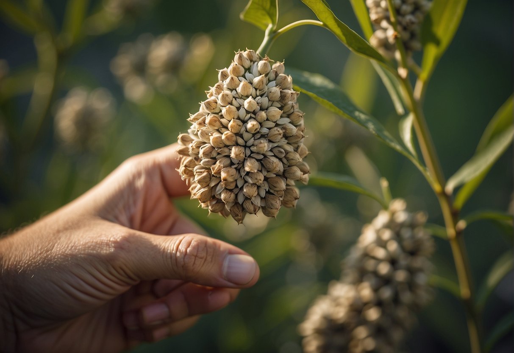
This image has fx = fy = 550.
Along the viewing direction, how far away is the point at x=277, y=154 in inches? Return JSON. Answer: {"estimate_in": 9.1}
Estimate the real-world distance between the point at x=352, y=284 and the milkweed seed pod at x=246, y=140. [inches] Return JSON. Answer: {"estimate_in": 5.3}
Is the point at x=352, y=284 located more distant from the camera compared to the green leaf at x=345, y=108? Return JSON. Answer: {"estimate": true}
Checking: how far is the milkweed seed pod at x=246, y=140 from my camera right now in inches? Return JSON. Answer: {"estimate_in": 9.1}
